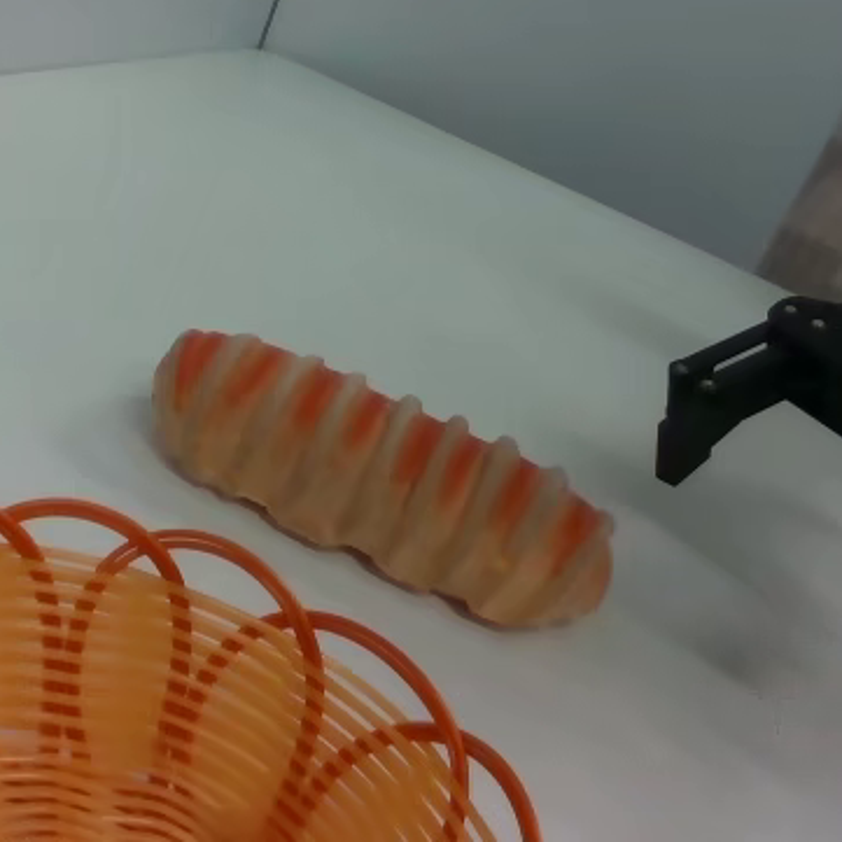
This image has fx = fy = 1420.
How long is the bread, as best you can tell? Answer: Approx. 135 millimetres.
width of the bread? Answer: Approx. 46 millimetres.
